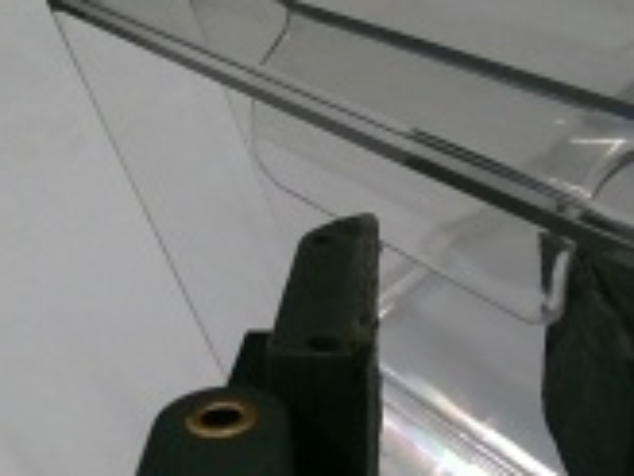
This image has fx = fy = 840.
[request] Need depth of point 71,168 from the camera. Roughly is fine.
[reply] 0.34 metres
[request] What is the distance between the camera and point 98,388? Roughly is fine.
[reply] 0.24 metres
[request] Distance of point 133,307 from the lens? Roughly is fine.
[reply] 0.26 metres
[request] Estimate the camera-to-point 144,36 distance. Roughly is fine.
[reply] 0.13 metres
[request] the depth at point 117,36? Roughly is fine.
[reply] 0.13 metres
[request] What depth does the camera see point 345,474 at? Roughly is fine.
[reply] 0.08 metres
